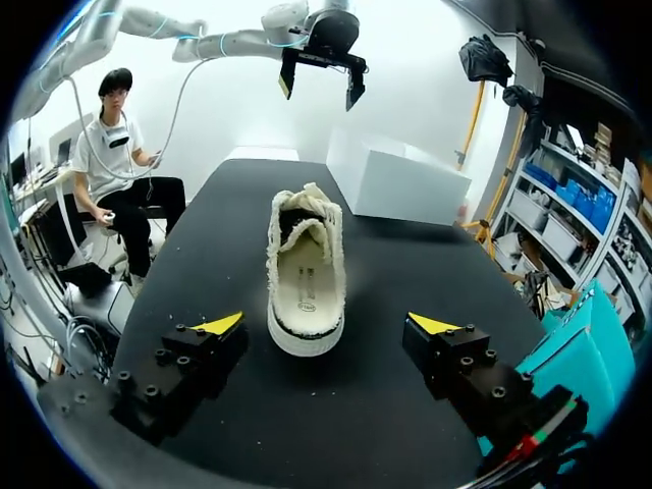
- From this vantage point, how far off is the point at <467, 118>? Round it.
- 133 cm.
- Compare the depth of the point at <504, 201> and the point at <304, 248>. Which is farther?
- The point at <504, 201> is farther.
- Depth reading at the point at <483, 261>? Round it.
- I'd estimate 39 cm.
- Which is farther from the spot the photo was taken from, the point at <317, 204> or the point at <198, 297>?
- I'd go with the point at <317, 204>.
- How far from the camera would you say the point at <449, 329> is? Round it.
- It's about 8 cm away.
